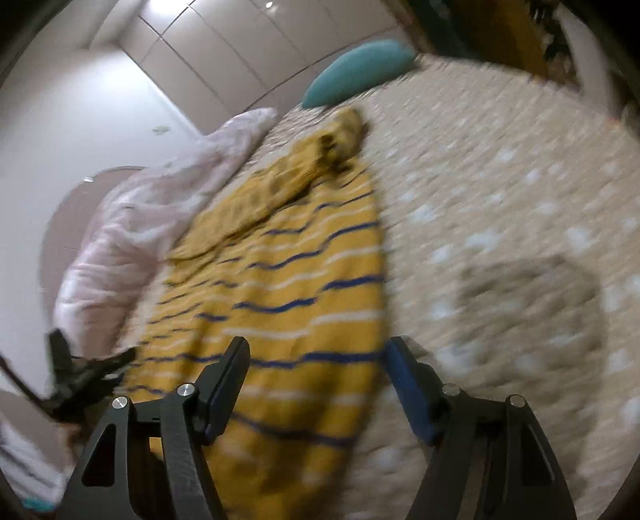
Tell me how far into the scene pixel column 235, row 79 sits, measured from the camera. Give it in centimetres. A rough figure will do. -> 160
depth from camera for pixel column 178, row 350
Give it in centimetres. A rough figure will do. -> 20
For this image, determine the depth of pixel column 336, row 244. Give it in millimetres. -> 161
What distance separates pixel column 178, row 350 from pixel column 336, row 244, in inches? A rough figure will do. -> 7
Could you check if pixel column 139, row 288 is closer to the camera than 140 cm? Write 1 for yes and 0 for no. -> 1
